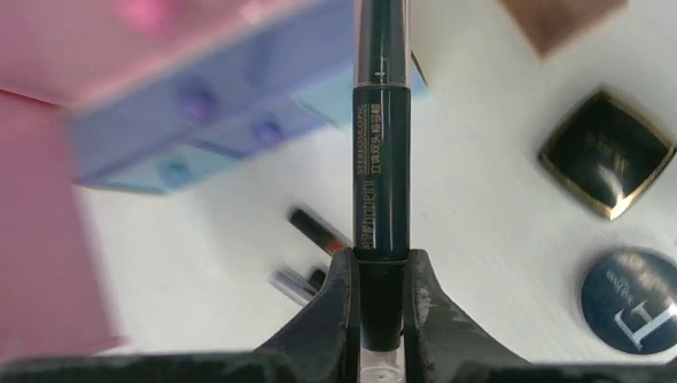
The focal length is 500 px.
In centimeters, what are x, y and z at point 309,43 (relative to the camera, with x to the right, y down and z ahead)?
(-1.4, -7.3, 24.7)

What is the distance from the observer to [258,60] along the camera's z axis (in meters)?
0.250

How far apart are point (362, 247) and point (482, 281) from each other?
22.7cm

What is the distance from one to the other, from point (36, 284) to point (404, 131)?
15.8 centimetres

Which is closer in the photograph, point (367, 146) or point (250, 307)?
point (367, 146)

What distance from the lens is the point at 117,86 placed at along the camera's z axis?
23.5 centimetres

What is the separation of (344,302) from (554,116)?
0.903ft

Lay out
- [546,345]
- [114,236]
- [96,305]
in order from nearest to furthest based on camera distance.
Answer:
[96,305]
[546,345]
[114,236]

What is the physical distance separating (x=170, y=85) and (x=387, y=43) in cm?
15.5

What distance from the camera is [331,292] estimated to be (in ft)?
0.344

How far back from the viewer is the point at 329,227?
1.203 feet

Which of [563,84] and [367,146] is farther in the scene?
[563,84]

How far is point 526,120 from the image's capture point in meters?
0.328

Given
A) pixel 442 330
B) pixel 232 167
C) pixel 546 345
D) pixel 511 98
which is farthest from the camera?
pixel 232 167

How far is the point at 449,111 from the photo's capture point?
13.61 inches

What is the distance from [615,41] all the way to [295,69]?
0.703 ft

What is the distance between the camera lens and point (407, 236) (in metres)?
0.128

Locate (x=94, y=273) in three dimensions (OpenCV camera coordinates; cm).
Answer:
(-10.5, 3.6, 22.8)

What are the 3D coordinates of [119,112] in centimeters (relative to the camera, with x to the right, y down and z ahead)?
(-10.7, -3.9, 25.8)

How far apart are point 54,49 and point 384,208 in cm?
15.2

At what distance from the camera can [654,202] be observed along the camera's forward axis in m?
0.296

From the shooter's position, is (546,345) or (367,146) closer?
(367,146)

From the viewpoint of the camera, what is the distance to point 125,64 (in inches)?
8.82
